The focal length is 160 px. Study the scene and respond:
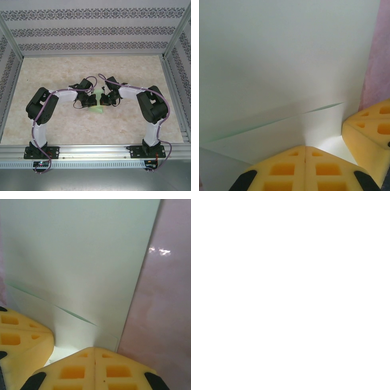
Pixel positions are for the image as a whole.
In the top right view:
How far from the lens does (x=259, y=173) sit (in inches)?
2.45

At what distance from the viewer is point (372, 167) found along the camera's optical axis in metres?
0.07

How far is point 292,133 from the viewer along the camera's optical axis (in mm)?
84

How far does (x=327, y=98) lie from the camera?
0.09 meters

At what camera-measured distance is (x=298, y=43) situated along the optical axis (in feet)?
0.22

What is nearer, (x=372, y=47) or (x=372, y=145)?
(x=372, y=145)

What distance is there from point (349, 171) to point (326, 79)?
0.04 metres

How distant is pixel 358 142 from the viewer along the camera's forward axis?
85 mm

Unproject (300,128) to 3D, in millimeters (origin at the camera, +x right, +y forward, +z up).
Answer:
(3, 85, -18)

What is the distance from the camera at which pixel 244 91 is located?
6.4 centimetres

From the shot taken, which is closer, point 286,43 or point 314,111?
point 286,43

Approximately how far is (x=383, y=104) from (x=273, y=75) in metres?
0.08

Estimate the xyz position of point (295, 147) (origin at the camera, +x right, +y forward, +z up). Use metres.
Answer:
(0.001, 0.087, -0.029)

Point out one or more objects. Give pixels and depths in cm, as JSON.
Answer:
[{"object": "paper", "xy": [279, 59], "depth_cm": 6.6}]

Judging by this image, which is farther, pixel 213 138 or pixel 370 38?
pixel 370 38

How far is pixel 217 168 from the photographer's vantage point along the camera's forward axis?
2.72 inches

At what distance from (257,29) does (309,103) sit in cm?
4.3

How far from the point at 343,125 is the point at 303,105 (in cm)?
3.7
